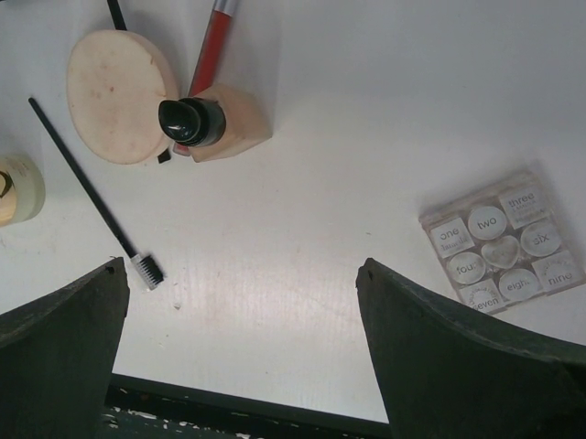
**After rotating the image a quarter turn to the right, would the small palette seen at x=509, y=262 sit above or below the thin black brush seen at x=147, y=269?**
Below

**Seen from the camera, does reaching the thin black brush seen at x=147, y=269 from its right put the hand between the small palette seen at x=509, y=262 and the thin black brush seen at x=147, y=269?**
Yes

